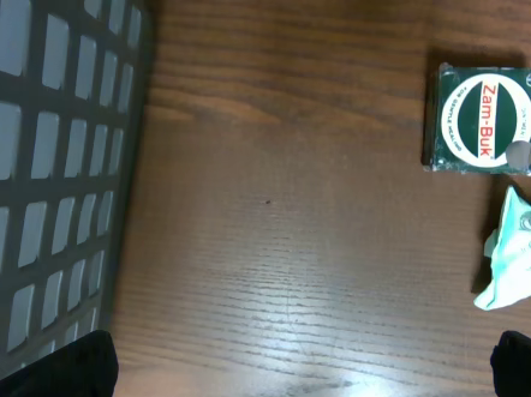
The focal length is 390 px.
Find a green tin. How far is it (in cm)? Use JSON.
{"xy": [483, 114], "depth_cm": 23.2}
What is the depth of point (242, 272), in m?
0.279
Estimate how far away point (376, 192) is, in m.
0.267
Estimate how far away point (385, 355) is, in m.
0.278
